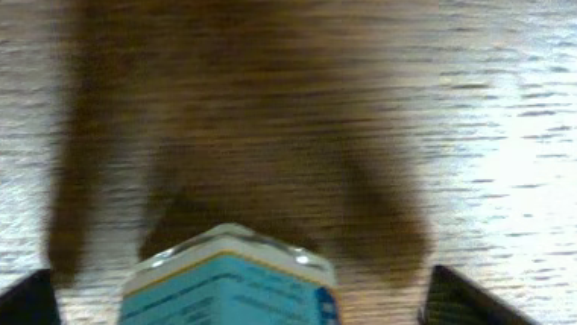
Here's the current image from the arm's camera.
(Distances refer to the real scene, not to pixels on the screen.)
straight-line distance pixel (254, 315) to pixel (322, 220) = 25 millimetres
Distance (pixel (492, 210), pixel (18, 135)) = 86 millimetres
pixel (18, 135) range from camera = 78 millimetres
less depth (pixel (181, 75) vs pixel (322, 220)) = pixel (181, 75)
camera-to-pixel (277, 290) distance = 81 millimetres
